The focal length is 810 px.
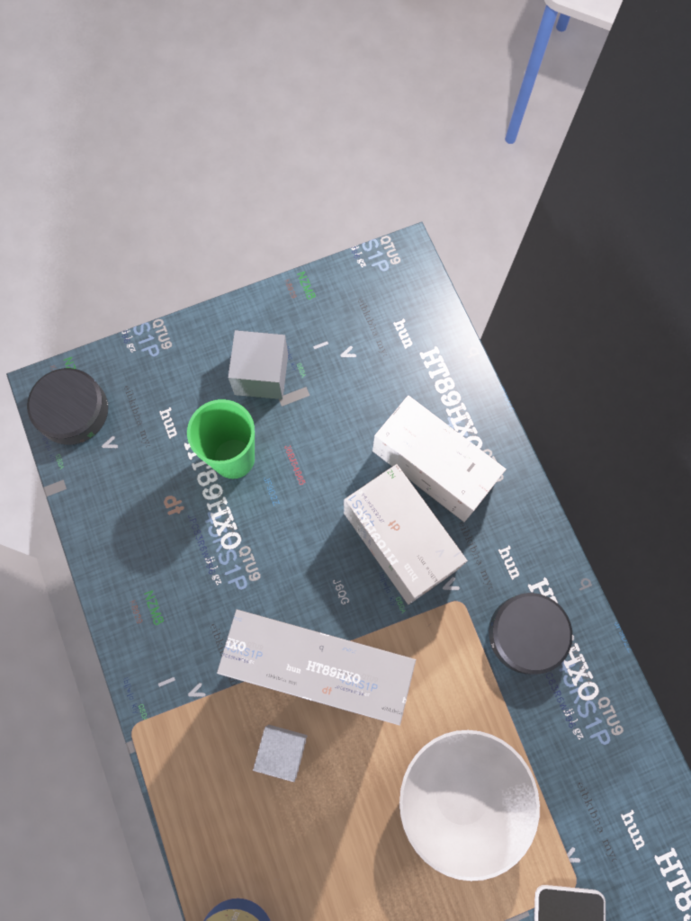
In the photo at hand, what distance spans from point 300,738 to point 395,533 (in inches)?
9.00

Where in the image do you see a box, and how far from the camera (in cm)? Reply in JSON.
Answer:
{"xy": [436, 458], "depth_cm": 87.1}

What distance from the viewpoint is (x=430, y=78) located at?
2.11 meters

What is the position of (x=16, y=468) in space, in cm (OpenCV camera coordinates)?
(-74.7, 1.7, 183.2)

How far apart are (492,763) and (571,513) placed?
706 mm

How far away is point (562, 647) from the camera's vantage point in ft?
2.79

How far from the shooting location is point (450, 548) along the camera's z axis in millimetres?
836

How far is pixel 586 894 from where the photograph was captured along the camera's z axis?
2.669 ft

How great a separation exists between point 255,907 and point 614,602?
0.86 m

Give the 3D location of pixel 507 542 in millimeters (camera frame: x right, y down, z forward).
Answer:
(184, 93, 915)

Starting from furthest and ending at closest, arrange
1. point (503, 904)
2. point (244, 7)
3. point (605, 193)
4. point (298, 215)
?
point (244, 7) → point (298, 215) → point (605, 193) → point (503, 904)

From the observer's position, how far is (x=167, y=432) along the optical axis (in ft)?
3.10

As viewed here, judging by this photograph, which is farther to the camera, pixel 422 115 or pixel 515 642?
pixel 422 115

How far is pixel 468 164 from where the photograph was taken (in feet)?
6.71

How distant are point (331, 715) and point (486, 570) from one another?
0.763ft

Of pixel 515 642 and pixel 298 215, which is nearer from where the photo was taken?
pixel 515 642

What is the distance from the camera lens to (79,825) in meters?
1.43

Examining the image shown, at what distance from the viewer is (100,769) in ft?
5.42
